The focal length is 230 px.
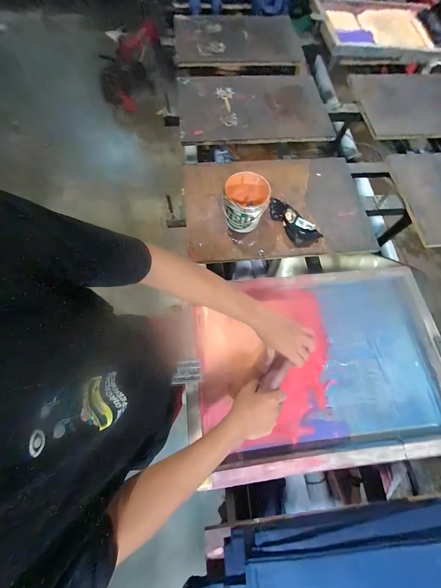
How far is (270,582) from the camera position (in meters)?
0.467

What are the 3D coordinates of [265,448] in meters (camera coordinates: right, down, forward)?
(0.103, 0.353, 0.531)

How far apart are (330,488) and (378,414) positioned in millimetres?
757

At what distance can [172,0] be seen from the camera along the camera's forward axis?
4.546 feet

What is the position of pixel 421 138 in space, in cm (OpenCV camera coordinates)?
(86.5, -67.0, 99.7)

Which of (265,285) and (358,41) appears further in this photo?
(358,41)

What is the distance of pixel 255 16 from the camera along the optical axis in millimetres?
1217

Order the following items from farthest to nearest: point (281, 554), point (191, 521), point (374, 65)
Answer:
point (191, 521) > point (374, 65) > point (281, 554)

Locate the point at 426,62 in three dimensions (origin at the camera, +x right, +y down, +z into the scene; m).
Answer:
(1.082, -1.215, 1.217)

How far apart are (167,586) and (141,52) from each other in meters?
3.726

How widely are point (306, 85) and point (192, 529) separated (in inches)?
94.25

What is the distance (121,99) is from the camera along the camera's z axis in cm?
209.1

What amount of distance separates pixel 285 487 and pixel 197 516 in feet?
2.585

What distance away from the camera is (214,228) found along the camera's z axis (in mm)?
744

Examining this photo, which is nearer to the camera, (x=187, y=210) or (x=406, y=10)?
(x=187, y=210)

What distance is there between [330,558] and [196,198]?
97.0 cm

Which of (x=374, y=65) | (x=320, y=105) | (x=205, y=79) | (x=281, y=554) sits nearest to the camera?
(x=281, y=554)

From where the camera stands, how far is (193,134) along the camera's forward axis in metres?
0.940

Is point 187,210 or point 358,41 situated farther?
point 358,41

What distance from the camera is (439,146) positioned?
3.290ft

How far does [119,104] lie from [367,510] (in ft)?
9.731

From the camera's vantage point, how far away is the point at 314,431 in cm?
54.4

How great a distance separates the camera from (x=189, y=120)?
0.976m
